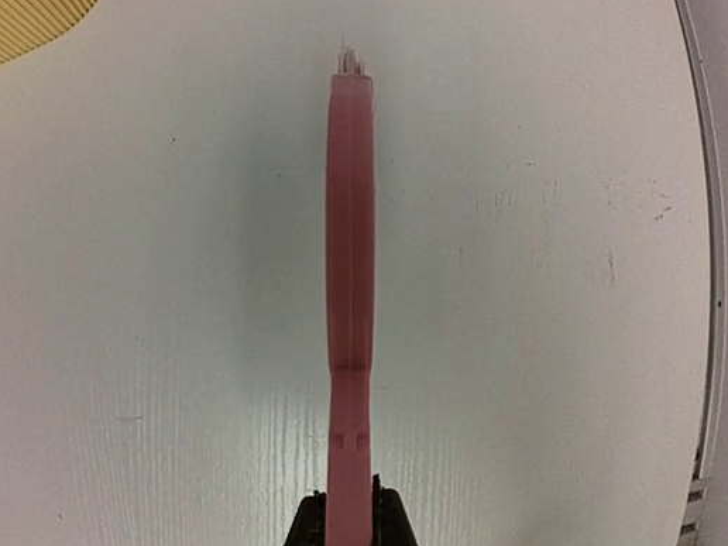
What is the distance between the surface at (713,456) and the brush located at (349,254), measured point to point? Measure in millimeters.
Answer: 376mm
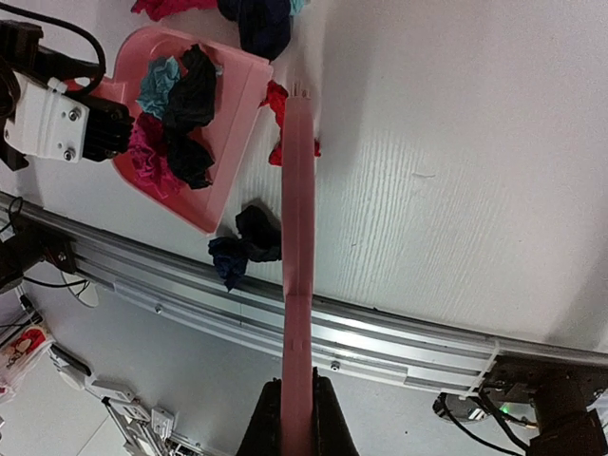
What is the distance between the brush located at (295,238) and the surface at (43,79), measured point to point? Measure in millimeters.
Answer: 177mm
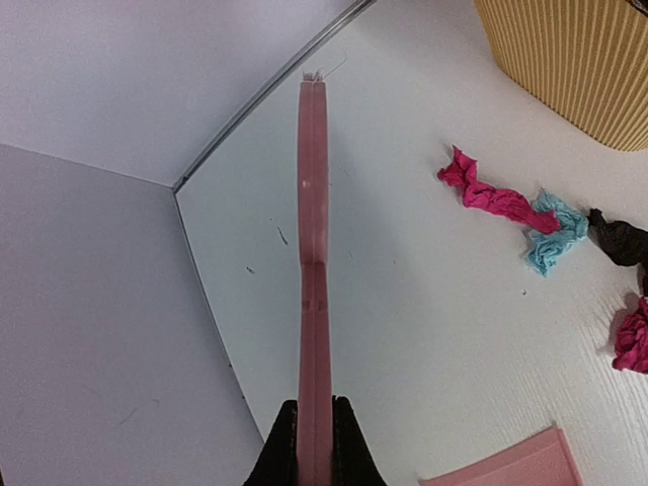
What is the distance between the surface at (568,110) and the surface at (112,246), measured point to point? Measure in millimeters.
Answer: 532mm
